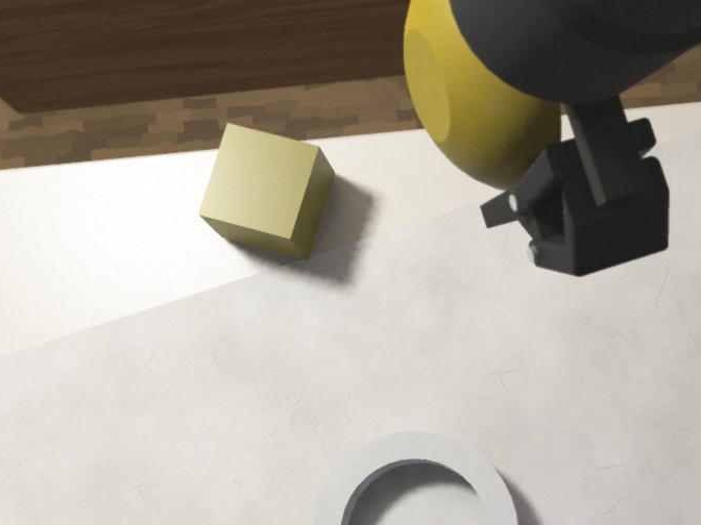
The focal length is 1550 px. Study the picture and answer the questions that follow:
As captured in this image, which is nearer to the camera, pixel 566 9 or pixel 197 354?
pixel 566 9

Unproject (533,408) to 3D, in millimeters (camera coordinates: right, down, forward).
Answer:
(96, 77, 811)

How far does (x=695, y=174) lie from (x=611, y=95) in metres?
0.46

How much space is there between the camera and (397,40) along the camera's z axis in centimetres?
157.6

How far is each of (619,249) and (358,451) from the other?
414mm

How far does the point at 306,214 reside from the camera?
0.82 metres

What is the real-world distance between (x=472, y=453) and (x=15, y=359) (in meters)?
0.26

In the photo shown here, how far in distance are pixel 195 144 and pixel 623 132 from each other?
133.5 centimetres

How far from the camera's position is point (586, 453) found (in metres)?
0.80

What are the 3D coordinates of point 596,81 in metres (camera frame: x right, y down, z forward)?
(0.057, -0.042, 0.361)

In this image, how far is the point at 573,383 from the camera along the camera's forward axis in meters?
0.81

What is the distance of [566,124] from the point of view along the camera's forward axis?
0.84 metres

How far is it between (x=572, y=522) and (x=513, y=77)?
463 mm

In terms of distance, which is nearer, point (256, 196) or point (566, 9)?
point (566, 9)

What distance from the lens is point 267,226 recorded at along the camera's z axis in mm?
801

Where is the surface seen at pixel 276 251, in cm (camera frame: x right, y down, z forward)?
(-4.0, -0.6, 84.9)

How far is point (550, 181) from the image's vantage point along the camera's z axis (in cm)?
39.6

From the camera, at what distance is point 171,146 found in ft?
5.59

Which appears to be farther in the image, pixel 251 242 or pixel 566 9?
pixel 251 242

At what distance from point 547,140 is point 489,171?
2.4cm

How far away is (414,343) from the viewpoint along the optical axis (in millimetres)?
828
